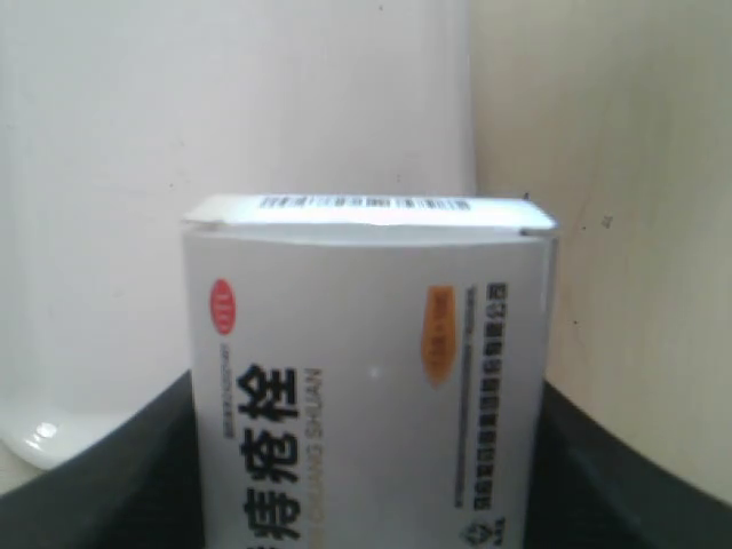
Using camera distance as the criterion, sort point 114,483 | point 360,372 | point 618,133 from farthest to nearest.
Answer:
point 618,133 > point 360,372 > point 114,483

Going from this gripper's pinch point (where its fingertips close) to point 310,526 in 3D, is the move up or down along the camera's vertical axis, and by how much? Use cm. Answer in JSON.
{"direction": "down", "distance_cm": 1.7}

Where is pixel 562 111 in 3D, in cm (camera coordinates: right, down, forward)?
(7.4, -5.2, 21.2)

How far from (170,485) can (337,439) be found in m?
0.028

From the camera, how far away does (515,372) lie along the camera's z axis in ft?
0.310

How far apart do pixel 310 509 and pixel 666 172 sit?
181 millimetres

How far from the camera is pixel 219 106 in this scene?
21.9 cm

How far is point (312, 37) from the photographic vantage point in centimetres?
21.5

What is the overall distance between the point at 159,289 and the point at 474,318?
0.550ft

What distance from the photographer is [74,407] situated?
0.754 ft

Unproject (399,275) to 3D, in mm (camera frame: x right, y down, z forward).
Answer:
(6, 4, 87)

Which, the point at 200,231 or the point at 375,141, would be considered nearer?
the point at 200,231

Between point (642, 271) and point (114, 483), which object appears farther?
point (642, 271)

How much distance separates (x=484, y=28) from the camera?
0.212 m

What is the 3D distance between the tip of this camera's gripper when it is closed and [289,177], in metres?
0.120

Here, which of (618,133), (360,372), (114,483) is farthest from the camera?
(618,133)

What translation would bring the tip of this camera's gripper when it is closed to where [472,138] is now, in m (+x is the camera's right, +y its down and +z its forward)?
(0.039, -0.073, 0.093)

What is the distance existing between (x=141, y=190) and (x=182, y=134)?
2.8cm

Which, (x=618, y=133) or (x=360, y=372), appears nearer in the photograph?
(x=360, y=372)

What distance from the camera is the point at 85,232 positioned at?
0.225m

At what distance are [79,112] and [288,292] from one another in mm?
177

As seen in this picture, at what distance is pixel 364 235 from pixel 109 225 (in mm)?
170

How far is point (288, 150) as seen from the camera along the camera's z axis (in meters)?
0.218

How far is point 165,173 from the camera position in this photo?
222 mm

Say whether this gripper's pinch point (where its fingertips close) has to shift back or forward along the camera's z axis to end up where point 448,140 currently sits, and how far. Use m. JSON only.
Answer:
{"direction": "forward", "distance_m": 0.094}

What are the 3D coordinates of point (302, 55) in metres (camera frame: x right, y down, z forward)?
(-0.023, -0.074, 0.216)

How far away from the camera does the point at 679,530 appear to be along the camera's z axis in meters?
0.062
